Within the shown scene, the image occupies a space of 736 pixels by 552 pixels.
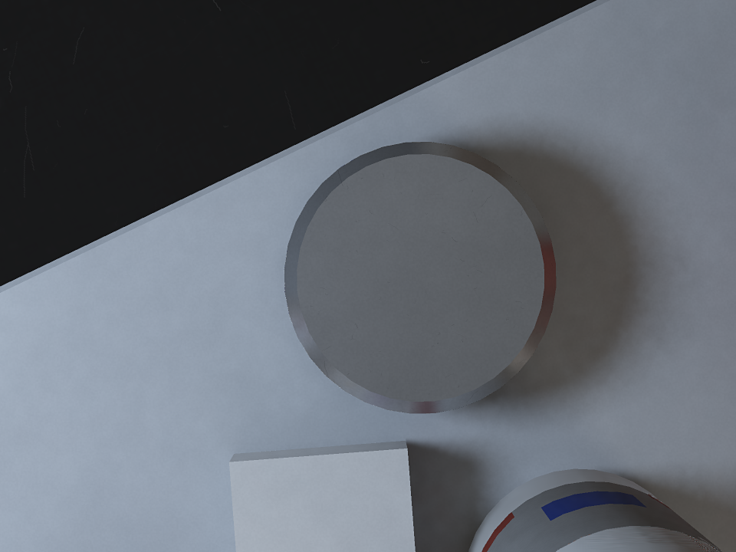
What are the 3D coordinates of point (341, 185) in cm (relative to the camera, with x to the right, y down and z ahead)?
(-0.8, -2.8, 68.5)

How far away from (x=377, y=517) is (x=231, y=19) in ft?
3.245

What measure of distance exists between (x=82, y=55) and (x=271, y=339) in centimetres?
95.4

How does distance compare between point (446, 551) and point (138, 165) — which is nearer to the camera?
point (446, 551)

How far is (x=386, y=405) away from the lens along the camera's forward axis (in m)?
0.688

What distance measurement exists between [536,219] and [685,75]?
77mm

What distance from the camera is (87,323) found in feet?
2.361

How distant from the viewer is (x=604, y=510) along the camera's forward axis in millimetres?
607

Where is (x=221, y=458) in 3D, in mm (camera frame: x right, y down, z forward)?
(-48, 59, 720)

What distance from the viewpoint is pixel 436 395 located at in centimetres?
68.6

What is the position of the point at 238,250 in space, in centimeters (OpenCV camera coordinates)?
(-4.2, -0.8, 72.0)

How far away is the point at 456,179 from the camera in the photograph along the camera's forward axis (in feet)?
2.247

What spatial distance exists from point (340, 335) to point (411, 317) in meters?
0.023

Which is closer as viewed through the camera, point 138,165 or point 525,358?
point 525,358

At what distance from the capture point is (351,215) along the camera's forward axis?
2.247 ft

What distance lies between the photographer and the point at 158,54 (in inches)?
64.54

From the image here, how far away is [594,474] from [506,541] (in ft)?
0.225

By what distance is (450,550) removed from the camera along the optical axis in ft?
2.366

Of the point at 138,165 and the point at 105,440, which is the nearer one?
the point at 105,440

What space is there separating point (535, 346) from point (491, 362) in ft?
0.050

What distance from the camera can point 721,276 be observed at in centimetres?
72.1
